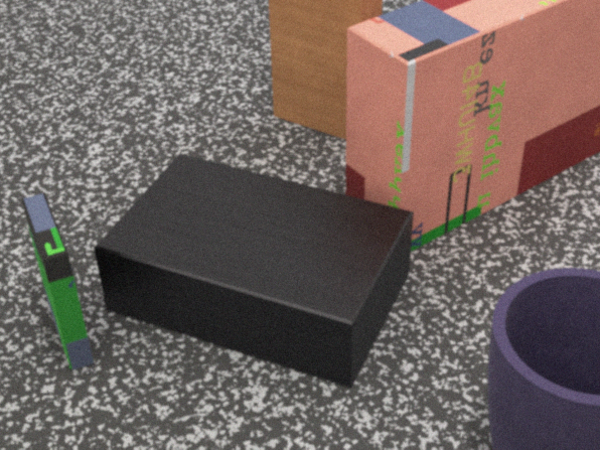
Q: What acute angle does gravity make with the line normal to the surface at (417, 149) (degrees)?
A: 90
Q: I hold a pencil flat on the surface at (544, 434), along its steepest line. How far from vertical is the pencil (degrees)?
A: 4
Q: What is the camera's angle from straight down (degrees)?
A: 50
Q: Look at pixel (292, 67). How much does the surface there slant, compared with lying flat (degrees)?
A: 90
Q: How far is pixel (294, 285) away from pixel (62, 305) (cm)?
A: 7
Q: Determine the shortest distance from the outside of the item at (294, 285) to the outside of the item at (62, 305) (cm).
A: 1
